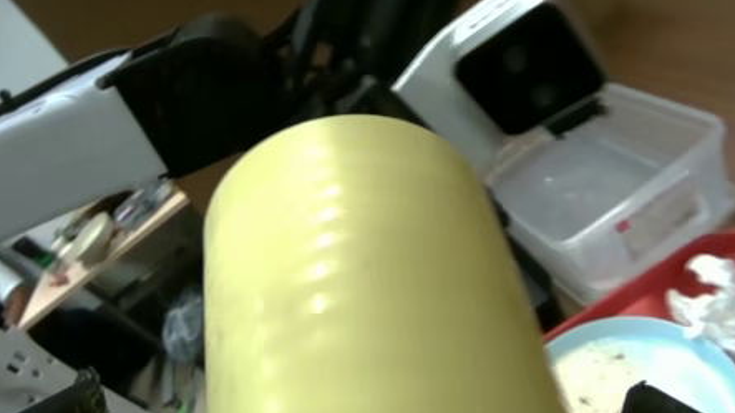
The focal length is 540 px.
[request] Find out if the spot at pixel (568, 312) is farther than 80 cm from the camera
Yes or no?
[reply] no
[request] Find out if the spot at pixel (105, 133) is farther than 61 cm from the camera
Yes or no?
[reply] no
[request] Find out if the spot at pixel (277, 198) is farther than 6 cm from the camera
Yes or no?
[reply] yes
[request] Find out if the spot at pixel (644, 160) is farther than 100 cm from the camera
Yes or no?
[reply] no
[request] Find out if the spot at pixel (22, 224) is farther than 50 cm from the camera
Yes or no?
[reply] no
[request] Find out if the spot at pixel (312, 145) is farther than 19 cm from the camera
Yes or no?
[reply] no
